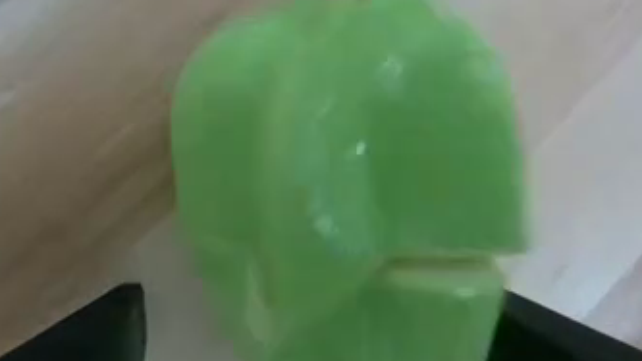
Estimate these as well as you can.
Give me the depth of the spot at (151, 165). [metres] Return JSON.
=> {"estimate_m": 0.108}
Which of the spot at (615, 201) or the translucent light-green pepper at (359, 213) is the shorter distance from the camera? Return JSON.
=> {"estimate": "translucent light-green pepper at (359, 213)"}
Where along the depth axis is the spot at (87, 331), counting from the camera? [metres] Return JSON.
=> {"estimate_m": 0.080}
